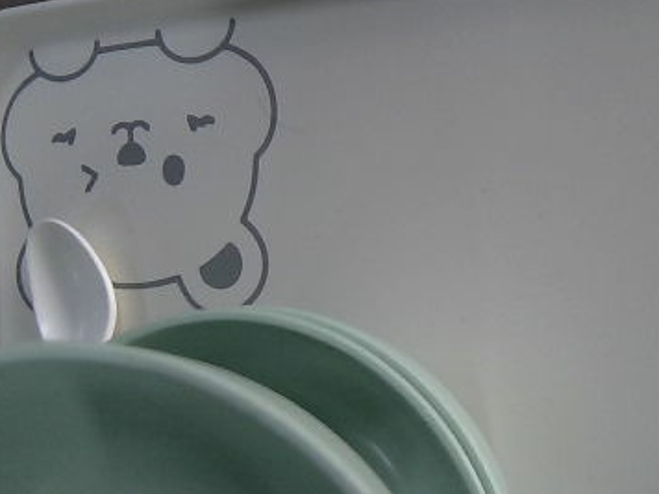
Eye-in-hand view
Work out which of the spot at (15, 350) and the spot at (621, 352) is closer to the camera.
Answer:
That's the spot at (15, 350).
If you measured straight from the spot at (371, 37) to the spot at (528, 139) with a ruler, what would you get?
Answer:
Just about 2.3 inches.
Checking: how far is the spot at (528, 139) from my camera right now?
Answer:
It's roughly 9.6 inches from the lens.
